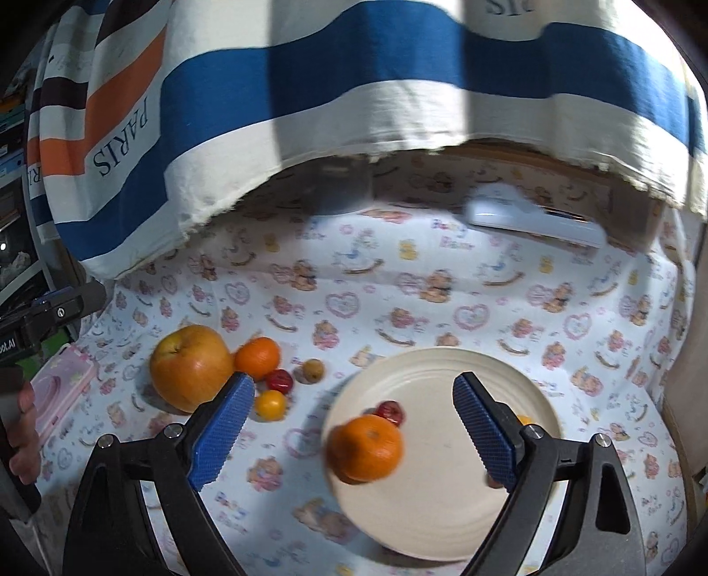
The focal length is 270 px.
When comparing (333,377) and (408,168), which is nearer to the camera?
(333,377)

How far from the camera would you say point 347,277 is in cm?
25.9

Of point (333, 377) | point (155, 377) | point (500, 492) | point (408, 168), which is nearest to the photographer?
point (500, 492)

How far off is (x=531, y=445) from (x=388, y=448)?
4.57 inches

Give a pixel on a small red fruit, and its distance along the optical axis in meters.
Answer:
(390, 412), 0.199 meters

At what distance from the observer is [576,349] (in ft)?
0.74

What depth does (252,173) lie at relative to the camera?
162mm

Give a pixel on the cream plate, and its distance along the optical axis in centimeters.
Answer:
[438, 523], 13.2 centimeters

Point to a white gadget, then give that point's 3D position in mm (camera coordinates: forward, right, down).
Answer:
(536, 221), at (182, 150, -64)

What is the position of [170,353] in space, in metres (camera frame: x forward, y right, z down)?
(0.197, -0.162, 0.049)

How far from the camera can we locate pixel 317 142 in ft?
0.60

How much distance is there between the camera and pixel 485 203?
0.20 meters

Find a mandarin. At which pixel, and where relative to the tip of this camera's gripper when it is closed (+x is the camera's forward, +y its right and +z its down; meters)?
[365,447], offset (0.026, 0.006, 0.058)

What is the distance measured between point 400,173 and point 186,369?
1.011ft

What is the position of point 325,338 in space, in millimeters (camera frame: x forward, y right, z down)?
(298, -31, 44)

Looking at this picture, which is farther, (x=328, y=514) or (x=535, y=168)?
(x=535, y=168)

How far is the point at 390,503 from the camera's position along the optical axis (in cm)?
15.0

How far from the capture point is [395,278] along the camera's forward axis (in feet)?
0.81

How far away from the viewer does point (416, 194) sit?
285mm

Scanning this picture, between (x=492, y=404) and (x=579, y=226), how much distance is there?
0.19 metres
